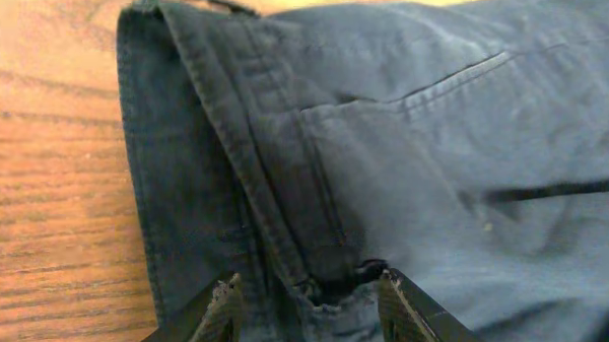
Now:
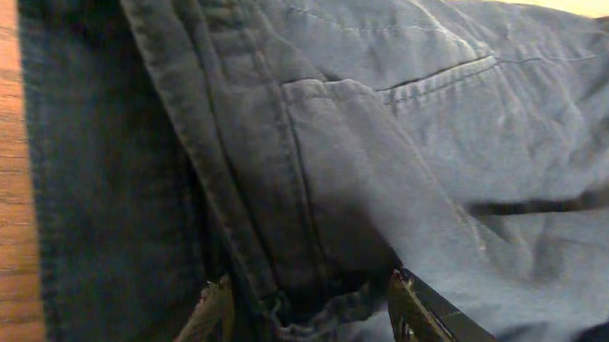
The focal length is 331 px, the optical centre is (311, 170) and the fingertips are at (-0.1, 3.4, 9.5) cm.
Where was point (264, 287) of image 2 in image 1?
[297, 275]
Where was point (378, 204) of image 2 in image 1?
[385, 198]
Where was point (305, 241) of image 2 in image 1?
[330, 233]
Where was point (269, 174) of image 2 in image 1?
[296, 178]
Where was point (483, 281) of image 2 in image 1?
[487, 258]
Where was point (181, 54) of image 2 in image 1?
[225, 93]
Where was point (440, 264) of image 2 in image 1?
[443, 245]
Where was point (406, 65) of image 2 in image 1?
[415, 76]
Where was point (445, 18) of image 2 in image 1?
[453, 25]
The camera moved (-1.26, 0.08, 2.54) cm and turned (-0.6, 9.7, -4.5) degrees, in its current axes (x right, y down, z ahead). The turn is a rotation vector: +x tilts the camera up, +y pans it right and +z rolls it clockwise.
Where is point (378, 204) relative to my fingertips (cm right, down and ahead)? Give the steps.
In image 1: (385, 198)
Lens distortion: small
Corrected for the turn = (385, 198) rotated by (0.6, -9.7, 4.5) degrees = (326, 197)
Disparity in x = 326 - 378 = -52 px
Pixels from centre = 326 - 311 = 15 px
Depth = (focal length * move right - pixels from centre * move ahead) / disparity = (331 * (-1.26) - 15 * 2.54) / (-52) = (-417.06 - 38.1) / (-52) = -455.16 / (-52) = 8.8 cm
Right of the camera = (x - centre x) * depth / focal length = (378 - 311) * 8.8 / 331 = 1.8 cm
Down from the camera = (y - centre y) * depth / focal length = (204 - 170) * 8.8 / 331 = 0.9 cm
Offset = (right, down, depth) - fingertips = (1.8, 0.9, 8.8) - (-0.1, 3.4, 9.5) = (1.9, -2.5, -0.7) cm
Would closing now pinch that exact spot? no
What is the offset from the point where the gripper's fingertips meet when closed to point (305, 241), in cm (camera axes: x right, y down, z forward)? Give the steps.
In image 1: (330, 233)
Lens distortion: small
Corrected for the turn = (330, 233) rotated by (0.6, -9.7, 4.5) degrees = (269, 229)
Disparity in x = 269 - 305 = -36 px
Pixels from centre = 269 - 311 = -42 px
Depth = (focal length * move right - pixels from centre * move ahead) / disparity = (331 * (-1.26) - (-42) * 2.54) / (-36) = (-417.06 - (-106.68)) / (-36) = -310.38 / (-36) = 8.6 cm
Right of the camera = (x - centre x) * depth / focal length = (305 - 311) * 8.6 / 331 = -0.2 cm
Down from the camera = (y - centre y) * depth / focal length = (241 - 170) * 8.6 / 331 = 1.8 cm
Offset = (right, down, depth) - fingertips = (-0.2, 1.8, 8.6) - (-0.1, 3.4, 9.5) = (-0.1, -1.6, -0.9) cm
Would closing now pinch that exact spot? maybe
